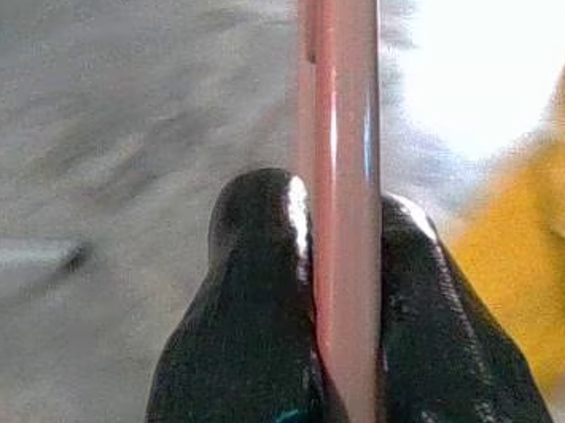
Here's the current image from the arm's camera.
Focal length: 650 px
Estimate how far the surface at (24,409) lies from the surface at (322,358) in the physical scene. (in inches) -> approx 33.5 in
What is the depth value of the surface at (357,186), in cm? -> Roughly 6.9 cm.
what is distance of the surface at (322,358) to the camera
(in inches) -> It's roughly 2.5 in from the lens.
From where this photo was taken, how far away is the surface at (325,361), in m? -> Approximately 0.064 m.
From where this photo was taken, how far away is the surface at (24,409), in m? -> 0.815 m.
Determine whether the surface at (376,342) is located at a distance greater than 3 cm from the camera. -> Yes
